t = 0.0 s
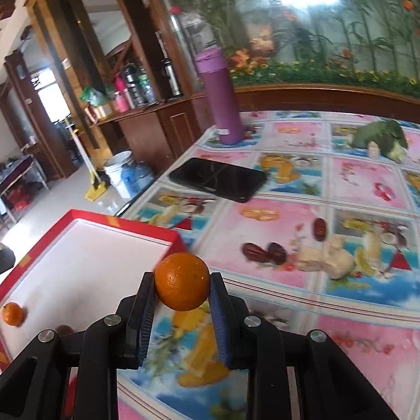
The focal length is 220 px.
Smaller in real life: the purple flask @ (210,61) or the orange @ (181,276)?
the orange
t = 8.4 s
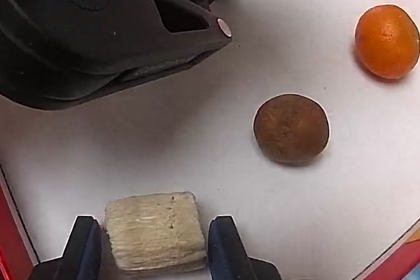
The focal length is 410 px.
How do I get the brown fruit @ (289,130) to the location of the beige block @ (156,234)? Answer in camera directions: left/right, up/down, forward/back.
left 4 centimeters, down 3 centimeters and back 1 centimeter
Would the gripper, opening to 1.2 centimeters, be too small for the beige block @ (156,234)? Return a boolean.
true
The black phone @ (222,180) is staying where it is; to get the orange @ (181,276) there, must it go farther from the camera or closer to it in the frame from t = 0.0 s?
farther
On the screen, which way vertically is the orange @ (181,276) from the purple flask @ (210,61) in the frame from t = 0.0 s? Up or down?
down
